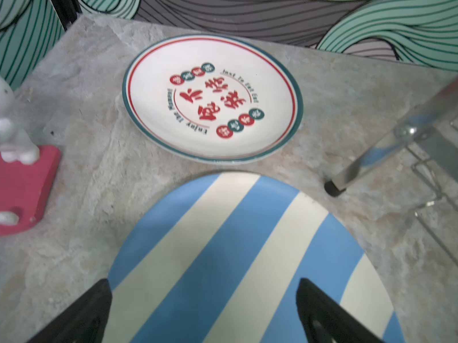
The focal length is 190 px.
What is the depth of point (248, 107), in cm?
23.3
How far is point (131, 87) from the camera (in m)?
0.21
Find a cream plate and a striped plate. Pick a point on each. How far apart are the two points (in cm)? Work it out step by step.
Cream plate: at (213, 99), depth ≈ 23.5 cm
Striped plate: at (217, 254), depth ≈ 15.1 cm
Difference across the image ≈ 14.5 cm
Depth difference = 23.5 - 15.1 = 8.4 cm
Distance = √(difference across the image² + depth difference²) = √(14.5² + 8.4²) = 16.8 cm
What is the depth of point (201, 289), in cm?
13.9
